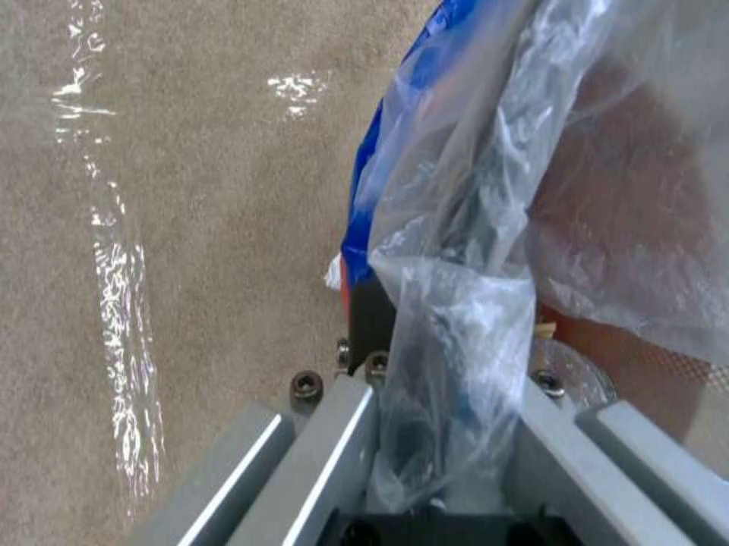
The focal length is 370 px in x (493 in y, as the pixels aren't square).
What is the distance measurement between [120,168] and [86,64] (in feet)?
0.285

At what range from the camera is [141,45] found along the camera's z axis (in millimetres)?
389

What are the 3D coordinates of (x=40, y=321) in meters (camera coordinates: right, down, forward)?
(-0.307, 0.035, 0.349)

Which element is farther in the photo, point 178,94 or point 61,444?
point 178,94

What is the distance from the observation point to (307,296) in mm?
415

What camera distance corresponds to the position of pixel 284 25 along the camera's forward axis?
0.430 meters

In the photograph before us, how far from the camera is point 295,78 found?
0.428 meters

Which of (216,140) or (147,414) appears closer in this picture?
(147,414)

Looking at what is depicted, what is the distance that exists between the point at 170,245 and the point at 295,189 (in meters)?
0.138

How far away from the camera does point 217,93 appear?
40.5 centimetres

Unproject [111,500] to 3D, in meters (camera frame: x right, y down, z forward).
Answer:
(-0.242, 0.164, 0.353)

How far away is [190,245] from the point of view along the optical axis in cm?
38.8

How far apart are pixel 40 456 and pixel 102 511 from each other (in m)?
0.067

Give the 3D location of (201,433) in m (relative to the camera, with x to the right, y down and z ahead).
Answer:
(-0.166, 0.124, 0.378)

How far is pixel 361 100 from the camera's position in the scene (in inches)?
17.61

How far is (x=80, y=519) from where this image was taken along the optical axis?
0.345m

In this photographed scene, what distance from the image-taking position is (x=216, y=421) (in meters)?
0.383

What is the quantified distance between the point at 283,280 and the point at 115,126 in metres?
0.208

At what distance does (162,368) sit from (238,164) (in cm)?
17.9

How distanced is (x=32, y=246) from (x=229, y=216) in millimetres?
182
